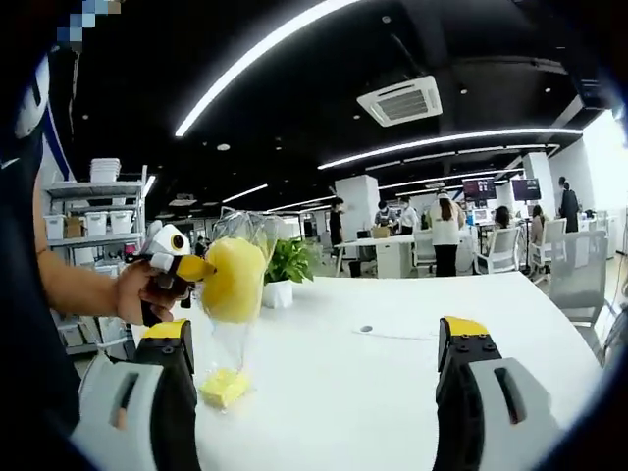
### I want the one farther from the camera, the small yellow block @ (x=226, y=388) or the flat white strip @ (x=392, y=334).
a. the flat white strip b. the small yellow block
a

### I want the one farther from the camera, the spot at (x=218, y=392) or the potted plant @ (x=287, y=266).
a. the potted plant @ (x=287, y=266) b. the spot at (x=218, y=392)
a

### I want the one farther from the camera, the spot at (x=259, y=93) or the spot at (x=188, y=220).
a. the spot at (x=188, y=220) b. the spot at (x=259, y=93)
a

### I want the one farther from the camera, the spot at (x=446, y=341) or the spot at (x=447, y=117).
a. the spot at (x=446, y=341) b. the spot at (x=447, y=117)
b

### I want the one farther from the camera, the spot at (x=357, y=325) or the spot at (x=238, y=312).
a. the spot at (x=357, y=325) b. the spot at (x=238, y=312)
a

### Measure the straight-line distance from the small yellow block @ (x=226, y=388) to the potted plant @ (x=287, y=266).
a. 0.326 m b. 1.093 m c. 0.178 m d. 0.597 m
d

